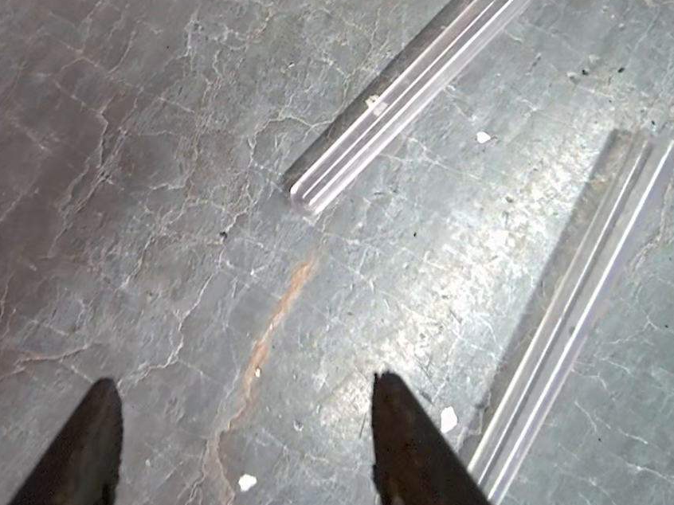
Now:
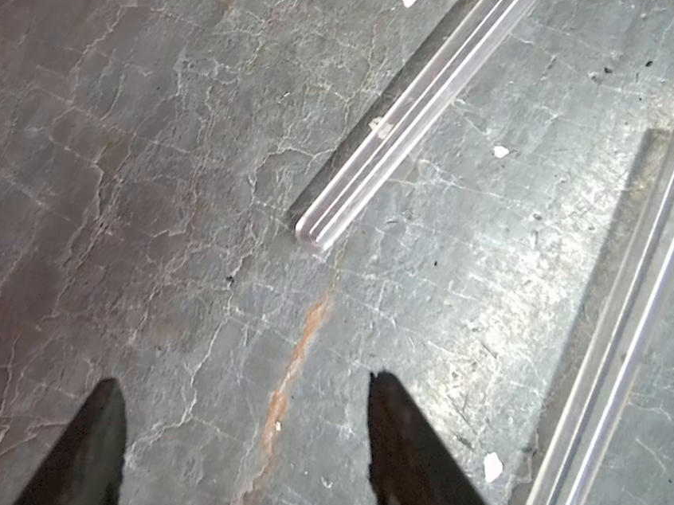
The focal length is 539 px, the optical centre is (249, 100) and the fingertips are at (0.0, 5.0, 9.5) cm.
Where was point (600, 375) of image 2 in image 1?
[550, 344]
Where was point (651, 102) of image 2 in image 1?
[619, 105]
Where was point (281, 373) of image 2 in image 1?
[264, 325]
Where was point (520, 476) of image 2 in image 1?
[472, 429]
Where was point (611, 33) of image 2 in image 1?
[591, 38]
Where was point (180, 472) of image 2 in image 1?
[162, 410]
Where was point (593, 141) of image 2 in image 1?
[566, 135]
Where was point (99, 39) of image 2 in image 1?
out of view
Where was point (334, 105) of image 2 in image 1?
[335, 80]
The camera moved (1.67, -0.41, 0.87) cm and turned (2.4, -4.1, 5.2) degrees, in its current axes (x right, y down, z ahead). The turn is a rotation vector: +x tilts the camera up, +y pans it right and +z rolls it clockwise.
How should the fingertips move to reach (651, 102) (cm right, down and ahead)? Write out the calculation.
Same point in image 1: (619, 105)
Lens distortion: small
Without the rotation = (619, 105) rotated by (-2.4, 4.1, -5.2) degrees = (679, 91)
Disparity in x = 679 - 651 = 28 px
Pixels from centre = 679 - 249 = 430 px
Depth = (focal length * move right - pixels from centre * move ahead) / disparity = (539 * 1.67 - 430 * 0.87) / 28 = (900.13 - 374.1) / 28 = 526.03 / 28 = 18.8 cm
Right of the camera = (x - centre x) * depth / focal length = (651 - 249) * 18.8 / 539 = 14.0 cm
Down from the camera = (y - centre y) * depth / focal length = (102 - 100) * 18.8 / 539 = 0.1 cm
From the fingertips = (right, down, depth) - fingertips = (14.0, 0.1, 18.8) - (0.0, 5.0, 9.5) = (14.0, -4.9, 9.3) cm
Between the fingers? no
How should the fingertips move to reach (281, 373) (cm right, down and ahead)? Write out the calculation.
Same point in image 1: (264, 325)
Lens distortion: small
Without the rotation = (264, 325) rotated by (-2.4, 4.1, -5.2) degrees = (325, 349)
Disparity in x = 325 - 281 = 44 px
Pixels from centre = 325 - 249 = 76 px
Depth = (focal length * move right - pixels from centre * move ahead) / disparity = (539 * 1.67 - 76 * 0.87) / 44 = (900.13 - 66.12) / 44 = 834.01 / 44 = 19.0 cm
Right of the camera ≈ 1.1 cm
Down from the camera ≈ 9.0 cm
From the fingertips = (right, down, depth) - fingertips = (1.1, 9.0, 19.0) - (0.0, 5.0, 9.5) = (1.1, 4.0, 9.5) cm
Between the fingers? no
